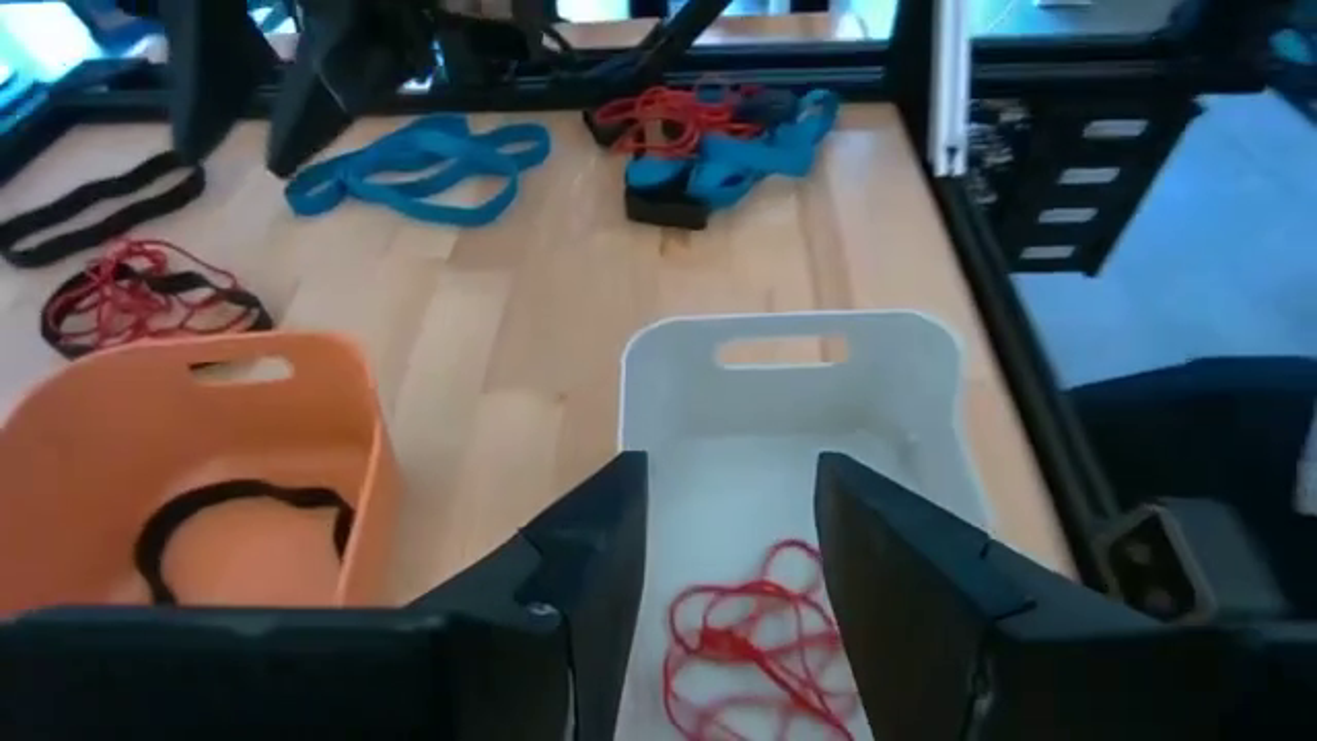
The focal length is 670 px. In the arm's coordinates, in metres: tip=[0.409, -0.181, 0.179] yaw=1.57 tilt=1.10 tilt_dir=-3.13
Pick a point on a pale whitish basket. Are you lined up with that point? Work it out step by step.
Pale whitish basket: at (733, 425)
Going straight down, the gripper lands: below the image
Error right in the image ≈ 0.020 m
Error up in the image ≈ 0.146 m
Image right, in the arm's axes = (cos(yaw), sin(yaw)) = (cos(1.57), sin(1.57)) = (0.001, 1.000)
Image up, in the arm's axes = (-sin(yaw), cos(yaw)) = (-1.000, 0.001)
Move = error right × image right + error up × image up = 0.020 × (0.001, 1.000) + 0.146 × (-1.000, 0.001) = (-0.146, 0.020) m
Target = tip + move = (0.409, -0.181) + (-0.146, 0.020) = (0.263, -0.161) m
Distance to move = √((-0.146)² + 0.020²) = 0.147 m
Lined up (within 0.02 m)? 0.147 ≥ 0.02, so no
